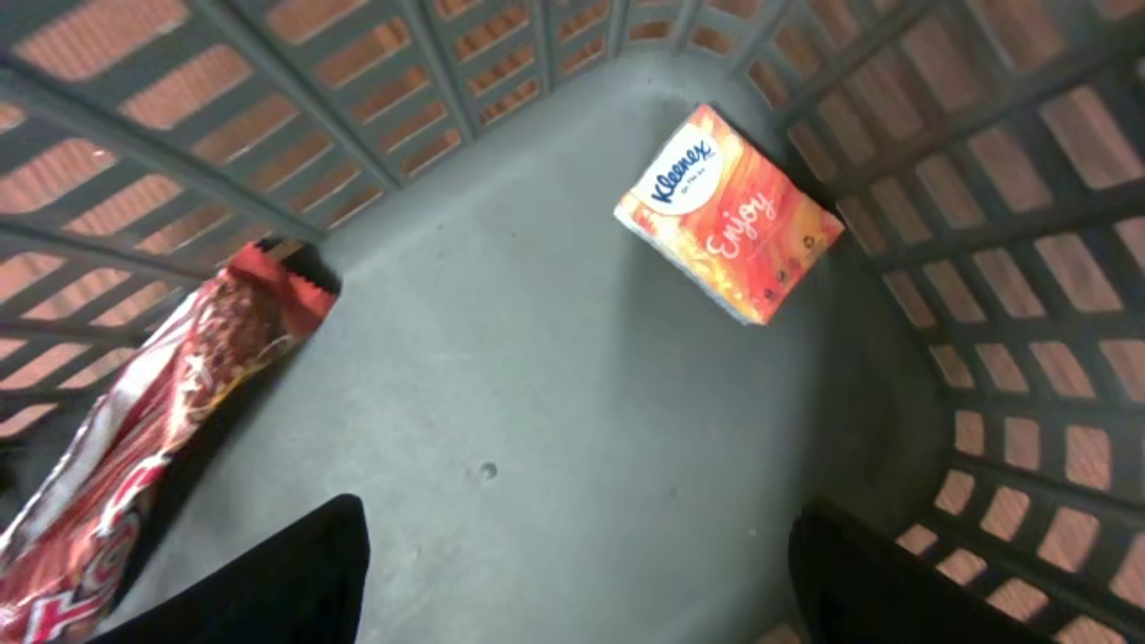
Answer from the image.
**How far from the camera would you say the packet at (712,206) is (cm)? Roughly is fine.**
22cm.

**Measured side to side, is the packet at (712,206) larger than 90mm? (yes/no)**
No.

